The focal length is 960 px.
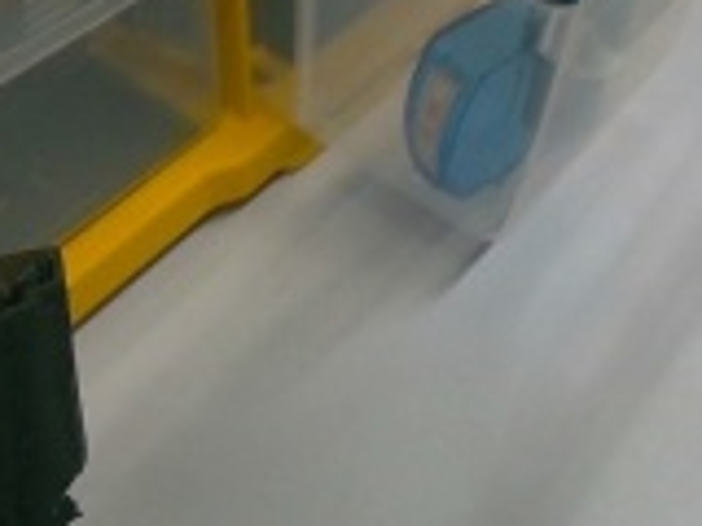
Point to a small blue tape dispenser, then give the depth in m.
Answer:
[480, 98], 0.225 m

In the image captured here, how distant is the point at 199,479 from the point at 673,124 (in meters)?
0.201

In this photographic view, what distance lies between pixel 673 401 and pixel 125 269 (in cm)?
15.2

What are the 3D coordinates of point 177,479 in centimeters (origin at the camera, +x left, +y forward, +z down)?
(4.1, 23.8, 5.3)

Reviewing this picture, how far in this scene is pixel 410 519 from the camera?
23.3 cm

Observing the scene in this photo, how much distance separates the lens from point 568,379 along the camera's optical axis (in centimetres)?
25.8

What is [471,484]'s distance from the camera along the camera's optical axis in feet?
0.784

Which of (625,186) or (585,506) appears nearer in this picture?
(585,506)

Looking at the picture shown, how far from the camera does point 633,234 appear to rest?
0.960 feet

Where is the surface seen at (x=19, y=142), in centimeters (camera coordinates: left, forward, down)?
(7.2, 21.9, -2.7)

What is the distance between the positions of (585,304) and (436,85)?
86mm

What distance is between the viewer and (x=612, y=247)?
28.9 cm

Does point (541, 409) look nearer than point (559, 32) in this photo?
No

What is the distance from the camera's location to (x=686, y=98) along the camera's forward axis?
33.3cm

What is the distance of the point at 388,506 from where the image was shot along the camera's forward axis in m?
0.235

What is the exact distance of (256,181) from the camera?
28.5 cm

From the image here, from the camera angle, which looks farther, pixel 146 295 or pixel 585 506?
pixel 146 295

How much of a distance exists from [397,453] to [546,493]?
0.128 ft
